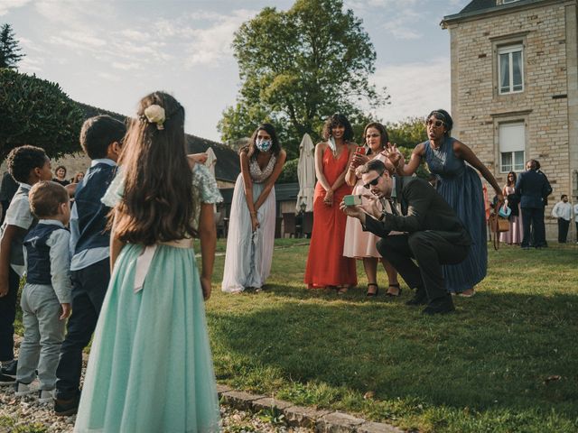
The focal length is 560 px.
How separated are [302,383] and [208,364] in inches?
44.4

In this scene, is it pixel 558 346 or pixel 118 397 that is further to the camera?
pixel 558 346

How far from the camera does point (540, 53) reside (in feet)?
82.3

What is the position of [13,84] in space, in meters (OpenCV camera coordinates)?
(-5.58, -2.68, 11.29)

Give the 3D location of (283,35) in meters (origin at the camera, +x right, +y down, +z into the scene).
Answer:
(-0.41, -12.73, 39.22)

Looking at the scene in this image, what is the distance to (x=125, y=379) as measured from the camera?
2.79 m

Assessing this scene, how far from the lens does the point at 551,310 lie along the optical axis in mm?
5617

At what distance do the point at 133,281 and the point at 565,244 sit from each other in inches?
653

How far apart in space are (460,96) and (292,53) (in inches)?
638

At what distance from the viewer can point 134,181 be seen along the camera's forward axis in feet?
9.44

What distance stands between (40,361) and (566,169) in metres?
24.8

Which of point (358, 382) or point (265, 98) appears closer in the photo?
point (358, 382)

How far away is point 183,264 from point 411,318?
10.2 ft

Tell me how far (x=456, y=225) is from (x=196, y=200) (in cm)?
358

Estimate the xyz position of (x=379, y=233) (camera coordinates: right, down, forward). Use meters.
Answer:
(0.96, 0.18, 5.91)

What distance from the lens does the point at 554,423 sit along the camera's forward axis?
2.92 meters

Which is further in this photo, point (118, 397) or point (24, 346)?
point (24, 346)

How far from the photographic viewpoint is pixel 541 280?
25.4ft

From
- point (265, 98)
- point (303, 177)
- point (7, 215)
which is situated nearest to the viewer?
point (7, 215)

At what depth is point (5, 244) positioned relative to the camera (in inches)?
175

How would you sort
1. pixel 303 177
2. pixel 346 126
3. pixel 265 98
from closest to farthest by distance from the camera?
pixel 346 126 → pixel 303 177 → pixel 265 98

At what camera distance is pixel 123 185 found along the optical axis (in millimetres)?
2934

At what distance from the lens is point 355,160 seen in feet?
22.3
